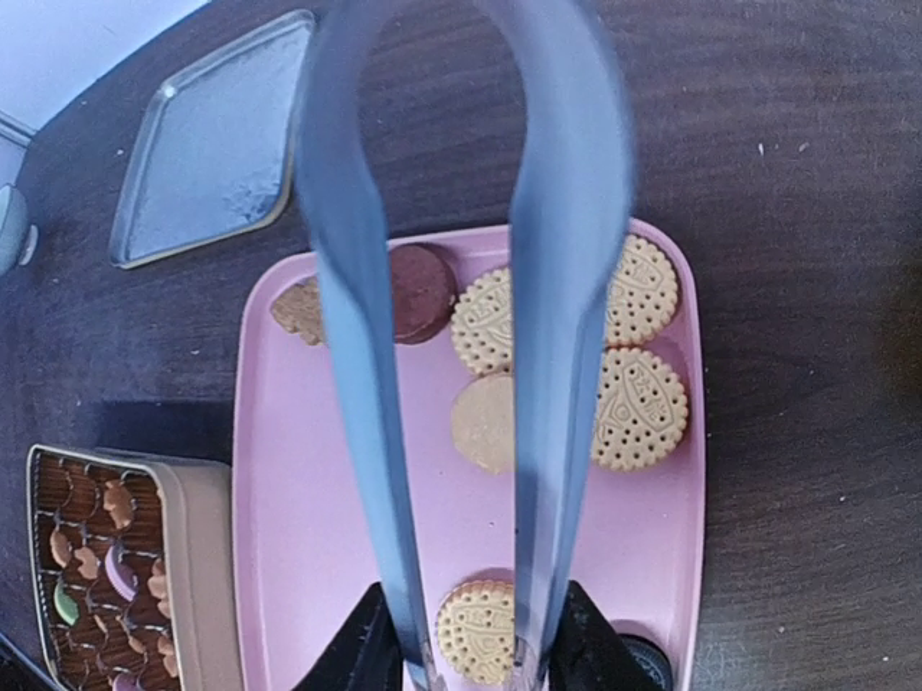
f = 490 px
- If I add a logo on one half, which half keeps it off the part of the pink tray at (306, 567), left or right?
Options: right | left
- right
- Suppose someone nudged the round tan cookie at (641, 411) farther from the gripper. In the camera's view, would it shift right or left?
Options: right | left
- right
